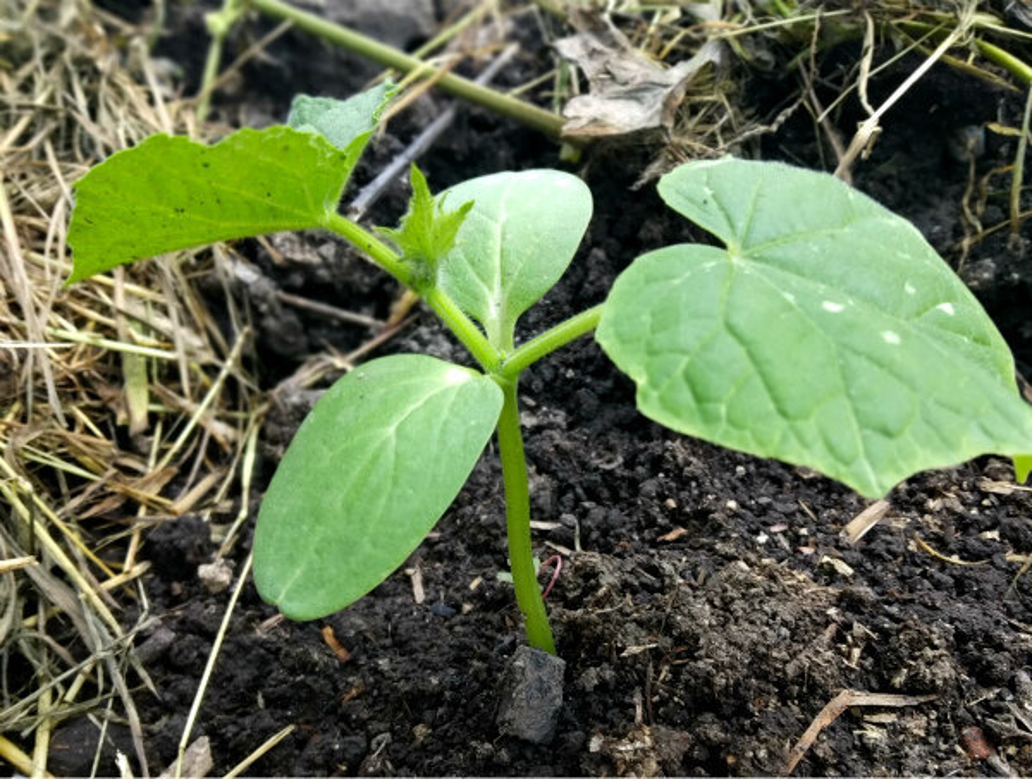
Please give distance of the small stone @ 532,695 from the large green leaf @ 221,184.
4.2 inches
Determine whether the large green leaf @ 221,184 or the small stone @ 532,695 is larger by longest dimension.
The large green leaf
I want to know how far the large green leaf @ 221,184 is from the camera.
9.4 inches
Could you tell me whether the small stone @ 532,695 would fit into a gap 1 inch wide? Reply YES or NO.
YES
